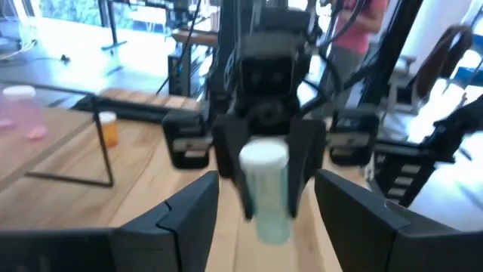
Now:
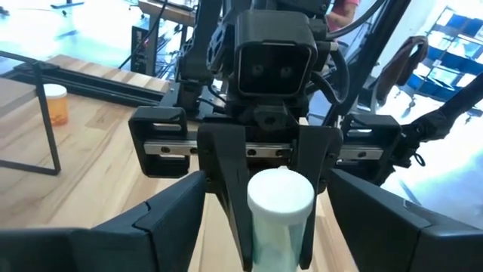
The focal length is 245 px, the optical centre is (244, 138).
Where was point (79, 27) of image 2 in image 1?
[124, 62]
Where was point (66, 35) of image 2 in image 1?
[114, 71]
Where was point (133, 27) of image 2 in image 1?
[169, 56]
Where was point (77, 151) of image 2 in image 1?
[126, 166]
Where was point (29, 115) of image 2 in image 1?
[89, 139]
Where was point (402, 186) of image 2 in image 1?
[461, 188]
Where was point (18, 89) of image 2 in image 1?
[80, 118]
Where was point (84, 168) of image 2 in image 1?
[132, 180]
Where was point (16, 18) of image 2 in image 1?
[75, 62]
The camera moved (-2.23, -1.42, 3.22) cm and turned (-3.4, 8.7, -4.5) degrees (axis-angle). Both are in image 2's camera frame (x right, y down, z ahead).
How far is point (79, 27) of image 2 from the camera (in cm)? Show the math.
In image 1: (124, 62)
Lens distortion: small
With the camera's turn undone = (124, 62) rotated by (3.4, -8.7, 4.5) degrees = (78, 26)
Shift in x = 78 - 79 = -1 px, too small to triangulate
Depth by eye ≈ 303.6 cm
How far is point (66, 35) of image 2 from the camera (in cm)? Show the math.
In image 1: (114, 71)
Lens distortion: small
With the camera's turn undone = (114, 71) rotated by (3.4, -8.7, 4.5) degrees = (66, 35)
Shift in x = 66 - 66 = 0 px, too small to triangulate
Depth by eye ≈ 275.1 cm
